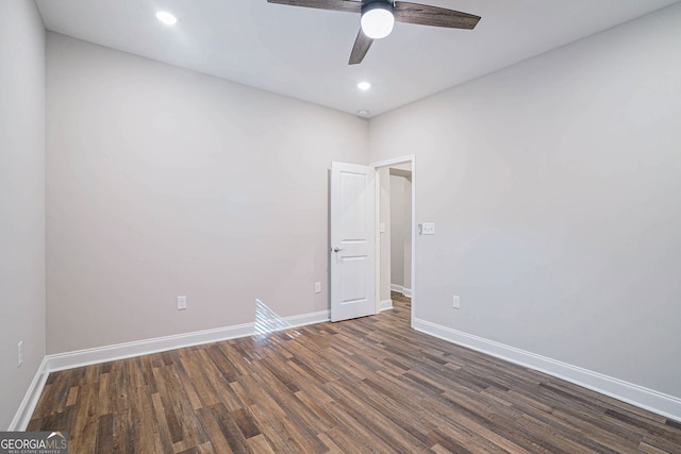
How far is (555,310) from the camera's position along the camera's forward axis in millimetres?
2727

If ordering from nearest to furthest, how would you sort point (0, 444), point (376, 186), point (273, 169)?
point (0, 444) → point (273, 169) → point (376, 186)

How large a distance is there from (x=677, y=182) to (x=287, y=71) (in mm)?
3412

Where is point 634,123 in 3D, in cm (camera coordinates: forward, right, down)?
(234, 225, -79)

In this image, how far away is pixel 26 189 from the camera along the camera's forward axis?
83.1 inches

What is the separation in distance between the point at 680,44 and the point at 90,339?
524 centimetres

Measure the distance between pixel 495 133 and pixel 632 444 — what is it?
266 centimetres

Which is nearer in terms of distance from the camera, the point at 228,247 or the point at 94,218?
the point at 94,218

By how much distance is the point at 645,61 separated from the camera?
2.29 m

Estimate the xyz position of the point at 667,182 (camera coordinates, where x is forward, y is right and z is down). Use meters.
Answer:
(2.20, 2.35, -0.32)

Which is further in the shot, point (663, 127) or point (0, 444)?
point (663, 127)

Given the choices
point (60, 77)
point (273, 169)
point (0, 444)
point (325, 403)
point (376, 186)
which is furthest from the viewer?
point (376, 186)

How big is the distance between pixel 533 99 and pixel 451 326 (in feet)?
8.21

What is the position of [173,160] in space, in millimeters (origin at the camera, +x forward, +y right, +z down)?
(3170, -1725, -695)

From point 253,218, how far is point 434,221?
7.21ft

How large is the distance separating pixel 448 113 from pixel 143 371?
4.08m

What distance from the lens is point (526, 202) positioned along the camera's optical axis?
9.66ft

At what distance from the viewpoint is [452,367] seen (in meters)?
2.84

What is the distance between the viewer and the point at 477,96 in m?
3.34

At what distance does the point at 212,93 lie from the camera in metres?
3.38

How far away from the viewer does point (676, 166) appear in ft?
7.11

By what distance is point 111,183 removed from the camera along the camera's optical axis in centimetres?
288

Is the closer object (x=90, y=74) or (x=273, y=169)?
(x=90, y=74)
